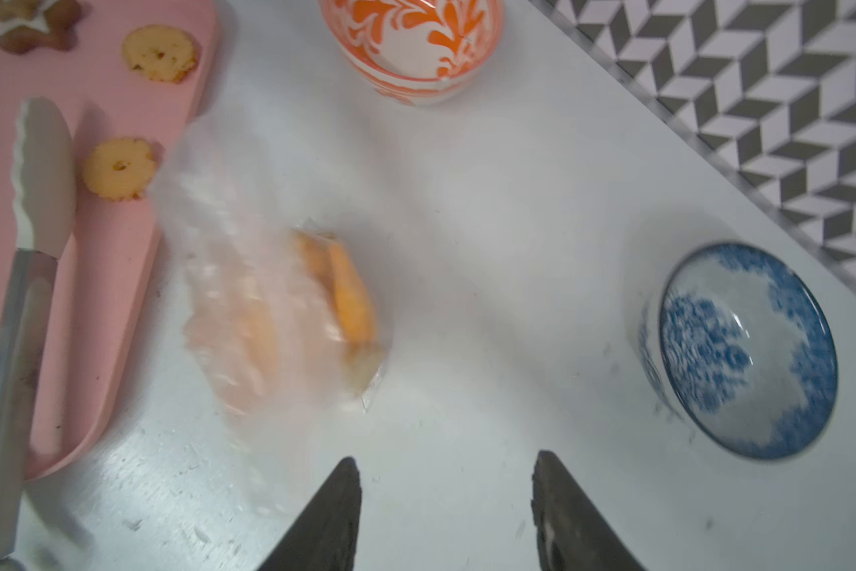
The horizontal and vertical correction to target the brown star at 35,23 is 10in left and 5in up.
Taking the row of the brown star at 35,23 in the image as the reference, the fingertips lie below it.
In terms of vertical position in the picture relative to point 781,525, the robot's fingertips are further up.
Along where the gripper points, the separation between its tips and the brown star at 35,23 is 8in.
